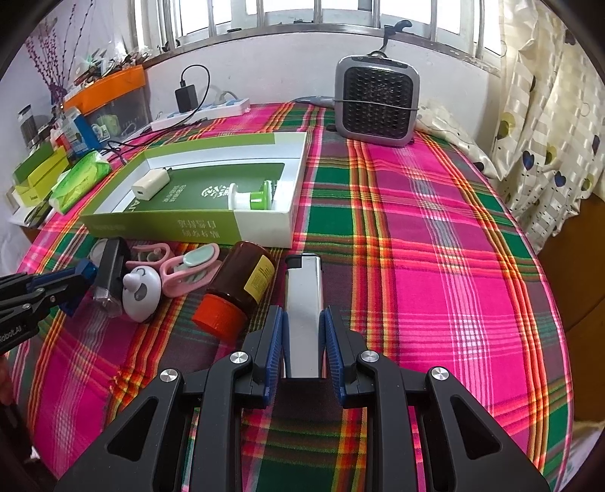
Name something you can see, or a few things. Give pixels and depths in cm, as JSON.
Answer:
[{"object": "grey heater", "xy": [376, 100], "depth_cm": 25.0}, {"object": "green box", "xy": [196, 227], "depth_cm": 16.4}, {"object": "silver lighter", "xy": [304, 302], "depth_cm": 12.6}, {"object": "brown bottle", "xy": [238, 287], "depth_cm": 12.1}]

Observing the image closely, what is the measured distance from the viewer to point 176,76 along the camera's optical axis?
45.6 cm

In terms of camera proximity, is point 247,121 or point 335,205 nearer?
point 335,205

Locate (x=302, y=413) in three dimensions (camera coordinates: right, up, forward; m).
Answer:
(0.001, -0.083, 0.101)

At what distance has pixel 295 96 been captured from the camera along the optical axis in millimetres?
492

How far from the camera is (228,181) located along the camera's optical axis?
0.237 metres

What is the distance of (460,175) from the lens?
25.7 cm

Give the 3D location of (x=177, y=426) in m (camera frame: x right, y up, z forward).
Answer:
(-0.038, -0.053, 0.049)

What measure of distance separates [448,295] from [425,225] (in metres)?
0.074

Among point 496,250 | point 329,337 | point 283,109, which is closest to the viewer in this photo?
point 329,337

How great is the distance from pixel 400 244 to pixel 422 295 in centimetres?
4.8

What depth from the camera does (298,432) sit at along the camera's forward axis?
0.306ft

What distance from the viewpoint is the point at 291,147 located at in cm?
25.3

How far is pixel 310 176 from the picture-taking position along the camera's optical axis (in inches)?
9.49

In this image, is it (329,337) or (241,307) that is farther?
(241,307)

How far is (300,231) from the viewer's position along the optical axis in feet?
0.608

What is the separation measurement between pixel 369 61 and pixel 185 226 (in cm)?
29.5

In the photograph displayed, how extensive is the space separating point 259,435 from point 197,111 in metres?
0.576
